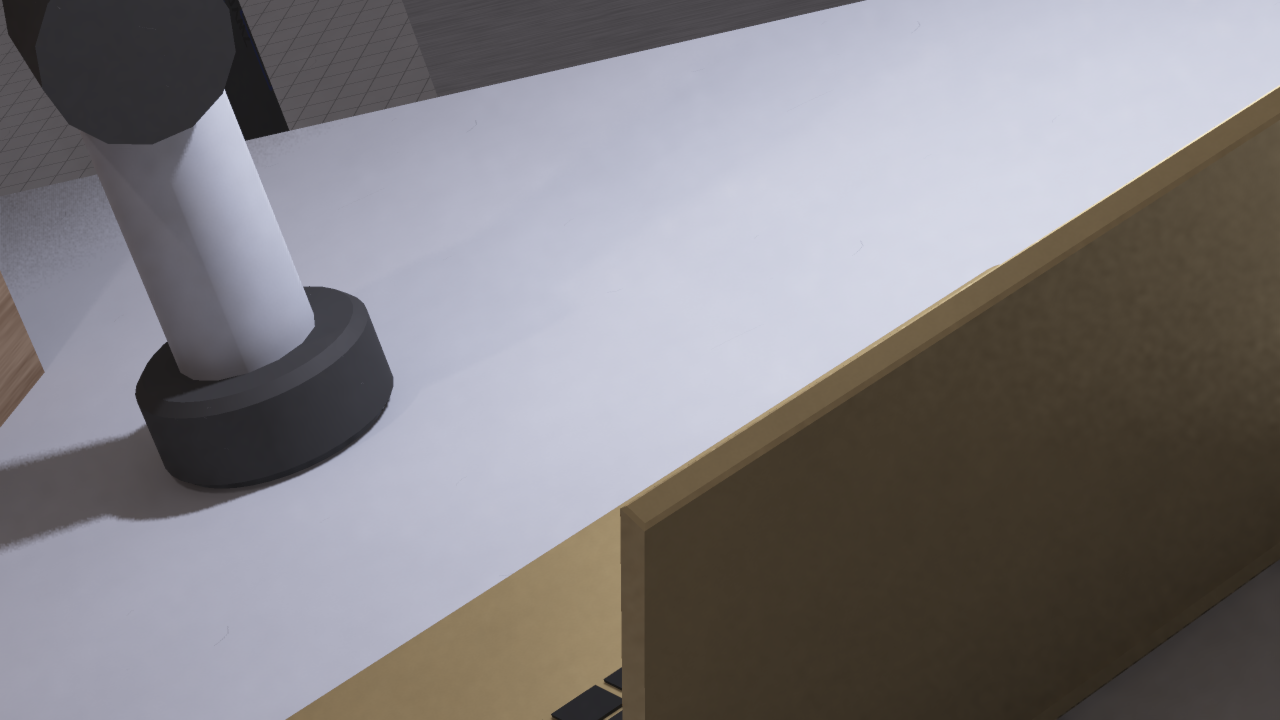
Prompt: How far into the scene is point (x=948, y=554), counting from the camera? A rough figure will do.
Response: approx. 86 cm

Prompt: depth of point (x=669, y=496)
A rough figure will do.
Response: approx. 76 cm

Prompt: From where the camera sits, does point (x=395, y=383) lie nearer than point (x=1118, y=213)? Reply YES or NO.
Response: NO

Prompt: Checking: how far is point (x=1211, y=571) from my camera right now? A rough figure will do.
Response: approx. 97 cm

Prompt: Which one is closer to the lens, point (x=221, y=161) or point (x=944, y=571), in this image?
Response: point (x=944, y=571)

Prompt: Estimate how far point (x=948, y=554) lies from point (x=669, y=496) in the physical scene. A rough figure will do.
Response: approx. 12 cm

